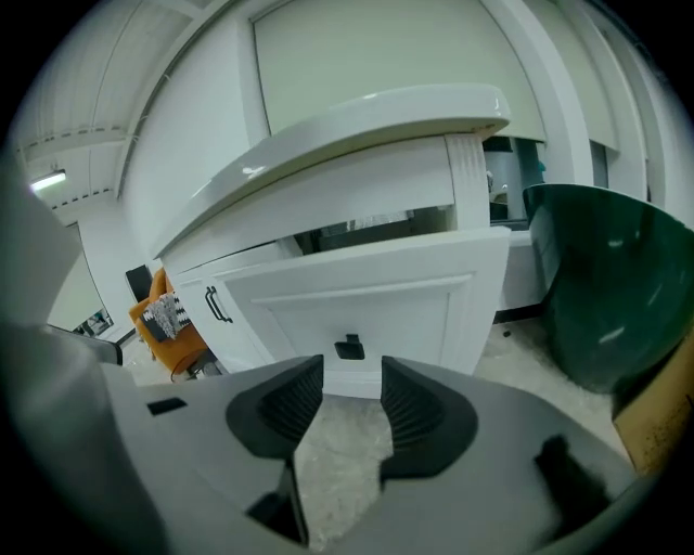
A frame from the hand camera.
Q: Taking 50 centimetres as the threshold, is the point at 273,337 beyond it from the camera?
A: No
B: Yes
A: A: No
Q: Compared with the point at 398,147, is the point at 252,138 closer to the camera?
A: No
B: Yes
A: A: No
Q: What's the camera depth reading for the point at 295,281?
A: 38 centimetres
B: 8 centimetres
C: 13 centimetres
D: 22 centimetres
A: C: 13 centimetres
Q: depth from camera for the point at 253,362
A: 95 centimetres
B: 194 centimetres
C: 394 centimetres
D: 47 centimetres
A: D: 47 centimetres
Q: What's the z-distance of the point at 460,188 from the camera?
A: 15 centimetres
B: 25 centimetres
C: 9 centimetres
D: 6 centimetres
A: A: 15 centimetres
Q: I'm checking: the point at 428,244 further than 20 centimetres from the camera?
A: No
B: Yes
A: A: No
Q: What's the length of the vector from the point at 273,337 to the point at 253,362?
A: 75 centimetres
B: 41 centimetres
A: B: 41 centimetres
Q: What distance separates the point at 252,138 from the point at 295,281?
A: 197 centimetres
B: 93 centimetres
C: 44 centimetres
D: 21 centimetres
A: B: 93 centimetres
